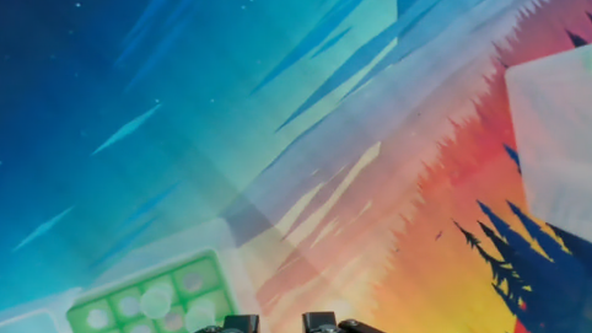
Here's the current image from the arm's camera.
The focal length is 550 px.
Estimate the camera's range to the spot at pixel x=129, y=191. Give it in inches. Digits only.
16.7

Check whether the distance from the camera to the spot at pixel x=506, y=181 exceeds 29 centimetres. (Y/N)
Y

